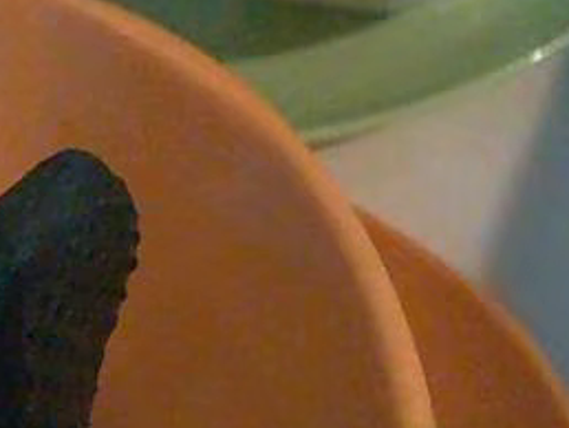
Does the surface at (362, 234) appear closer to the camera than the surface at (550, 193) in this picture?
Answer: Yes.
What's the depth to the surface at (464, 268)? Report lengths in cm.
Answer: The distance from the camera to the surface at (464, 268) is 18.4 centimeters.
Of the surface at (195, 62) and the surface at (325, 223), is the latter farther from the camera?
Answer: No.
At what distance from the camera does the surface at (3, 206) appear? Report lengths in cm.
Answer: In camera coordinates, the surface at (3, 206) has a depth of 8.8 centimeters.
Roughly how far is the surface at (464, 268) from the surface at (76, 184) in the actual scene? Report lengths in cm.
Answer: The Euclidean distance from the surface at (464, 268) to the surface at (76, 184) measures 10.9 centimeters.
